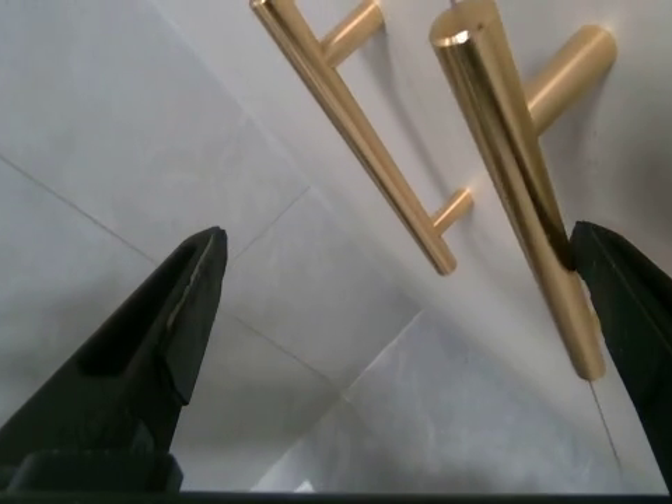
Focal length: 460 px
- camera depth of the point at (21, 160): 0.463 m
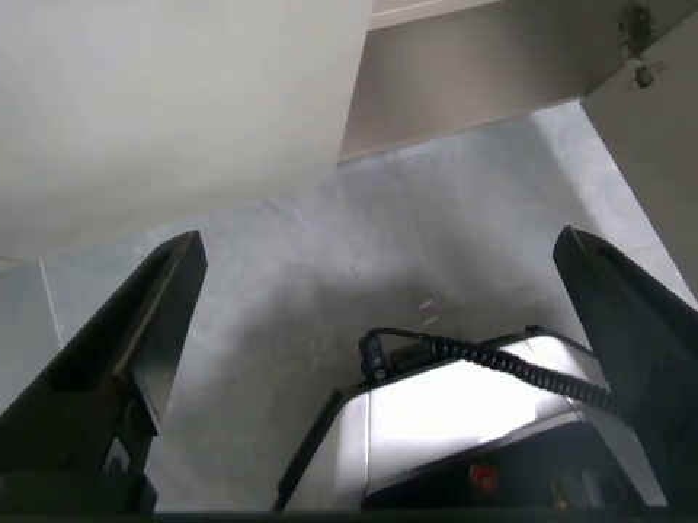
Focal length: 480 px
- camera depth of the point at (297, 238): 0.717 m
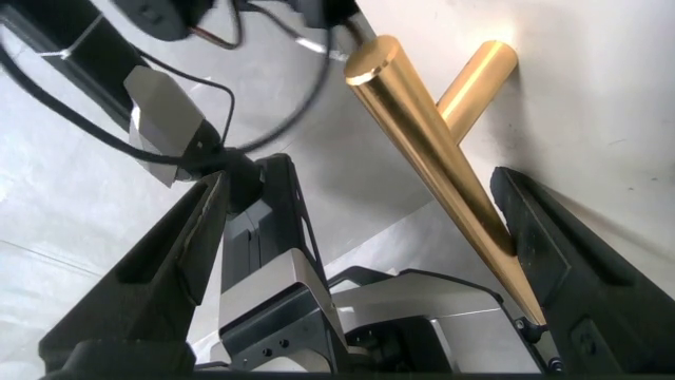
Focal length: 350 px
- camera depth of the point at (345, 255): 1.064 m
